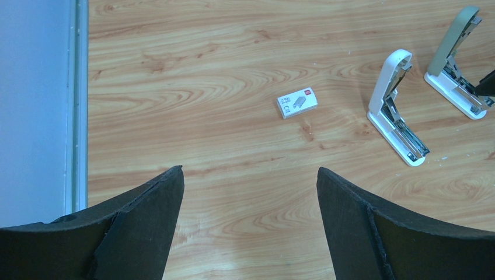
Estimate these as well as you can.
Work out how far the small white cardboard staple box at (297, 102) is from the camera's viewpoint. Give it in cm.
~37.3 cm
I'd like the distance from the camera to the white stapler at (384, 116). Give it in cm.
~36.0 cm
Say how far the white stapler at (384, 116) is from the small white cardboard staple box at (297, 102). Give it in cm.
~12.5 cm
